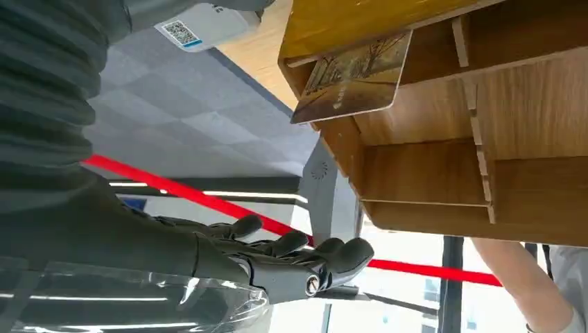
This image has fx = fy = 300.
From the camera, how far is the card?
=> Roughly 144 mm
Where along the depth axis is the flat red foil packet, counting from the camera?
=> Not in view
